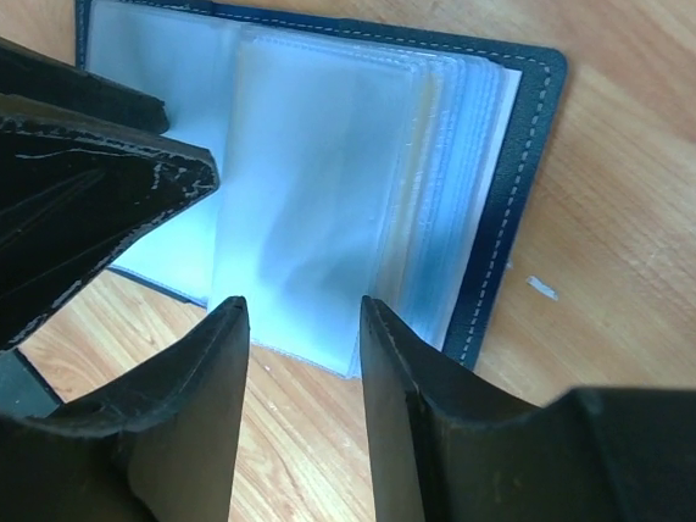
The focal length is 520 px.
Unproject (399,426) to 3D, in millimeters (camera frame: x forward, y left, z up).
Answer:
(81, -8, -25)

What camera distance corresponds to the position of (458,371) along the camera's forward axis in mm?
92

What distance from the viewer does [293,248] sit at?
179 millimetres

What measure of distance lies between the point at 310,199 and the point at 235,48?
53 mm

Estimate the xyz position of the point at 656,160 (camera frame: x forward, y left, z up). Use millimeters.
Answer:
(126, -71, 23)

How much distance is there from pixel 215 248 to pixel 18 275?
0.077 m

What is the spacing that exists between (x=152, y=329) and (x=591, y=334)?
6.29 inches

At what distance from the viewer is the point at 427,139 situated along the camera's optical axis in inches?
6.06

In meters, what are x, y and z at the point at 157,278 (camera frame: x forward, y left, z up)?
(0.198, 0.074, -0.007)

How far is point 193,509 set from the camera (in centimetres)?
7.8

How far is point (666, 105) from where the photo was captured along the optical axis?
0.122 m

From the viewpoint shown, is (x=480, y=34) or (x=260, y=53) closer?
(x=480, y=34)

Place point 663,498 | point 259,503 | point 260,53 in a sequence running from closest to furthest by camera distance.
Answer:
point 663,498
point 260,53
point 259,503

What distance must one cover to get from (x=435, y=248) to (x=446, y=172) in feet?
0.079

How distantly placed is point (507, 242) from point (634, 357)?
0.044 metres

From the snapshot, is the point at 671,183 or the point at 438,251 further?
the point at 438,251

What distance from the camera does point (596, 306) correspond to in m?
0.141

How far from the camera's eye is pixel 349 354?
18.1 centimetres

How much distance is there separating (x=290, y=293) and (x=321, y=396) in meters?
0.039

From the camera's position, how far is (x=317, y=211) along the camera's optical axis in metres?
0.172

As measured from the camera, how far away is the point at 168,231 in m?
0.187

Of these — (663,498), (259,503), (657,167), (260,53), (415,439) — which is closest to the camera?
(663,498)

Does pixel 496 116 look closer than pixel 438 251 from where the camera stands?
Yes
